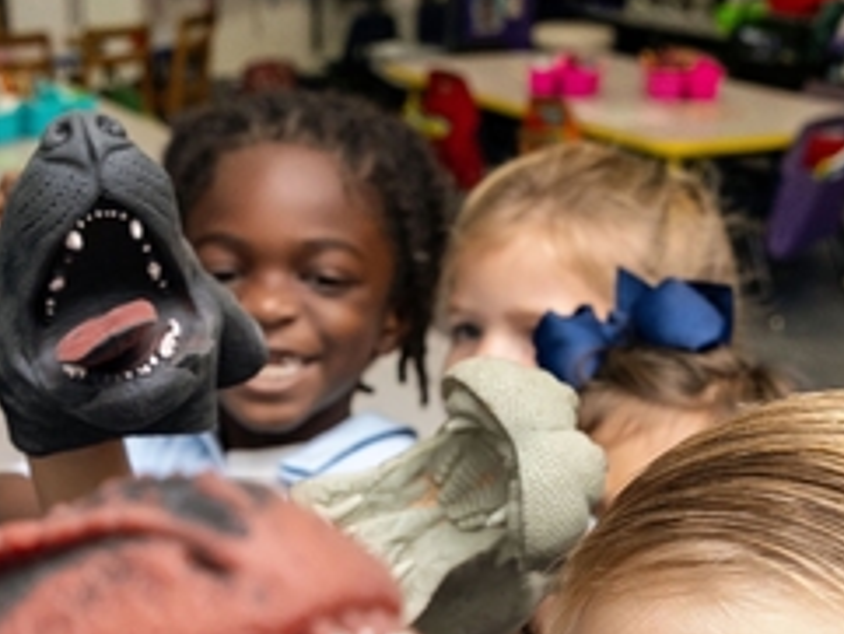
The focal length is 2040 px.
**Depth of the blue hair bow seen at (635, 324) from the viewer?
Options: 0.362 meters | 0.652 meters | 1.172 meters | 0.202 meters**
1.172 meters

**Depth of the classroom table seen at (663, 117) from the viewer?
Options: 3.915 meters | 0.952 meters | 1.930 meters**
3.915 meters

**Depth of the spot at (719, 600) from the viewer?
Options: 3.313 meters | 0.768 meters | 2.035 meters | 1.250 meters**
0.768 meters

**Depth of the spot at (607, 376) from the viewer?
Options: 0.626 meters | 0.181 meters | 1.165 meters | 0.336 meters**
1.165 meters

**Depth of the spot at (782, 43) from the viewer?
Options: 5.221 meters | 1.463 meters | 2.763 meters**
5.221 meters

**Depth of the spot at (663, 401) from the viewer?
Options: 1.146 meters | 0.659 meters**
1.146 meters

